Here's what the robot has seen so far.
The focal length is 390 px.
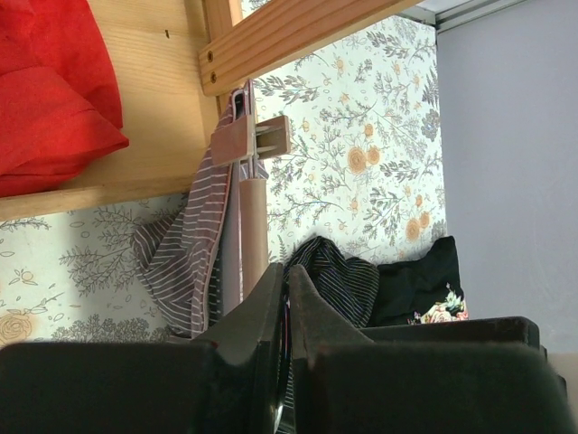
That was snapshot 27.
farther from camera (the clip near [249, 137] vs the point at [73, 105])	The point at [73, 105]
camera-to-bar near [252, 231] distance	19.9 centimetres
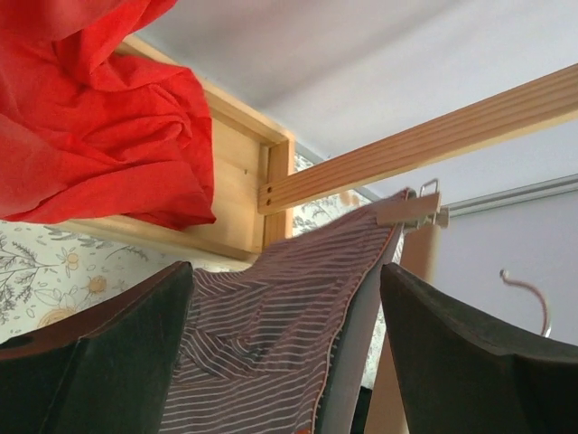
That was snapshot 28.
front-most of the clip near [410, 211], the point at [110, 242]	The clip near [410, 211]
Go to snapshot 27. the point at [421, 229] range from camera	69.9 centimetres
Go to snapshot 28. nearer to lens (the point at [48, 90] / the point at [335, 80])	The point at [48, 90]
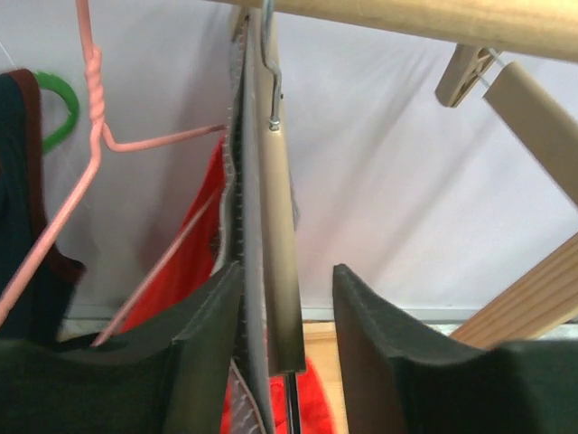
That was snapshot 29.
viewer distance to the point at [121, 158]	39.0 centimetres
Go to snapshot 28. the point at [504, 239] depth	88.1 centimetres
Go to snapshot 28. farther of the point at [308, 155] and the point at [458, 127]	The point at [308, 155]
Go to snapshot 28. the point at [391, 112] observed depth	66.1 centimetres
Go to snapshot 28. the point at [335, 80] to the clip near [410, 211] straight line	35.7 centimetres
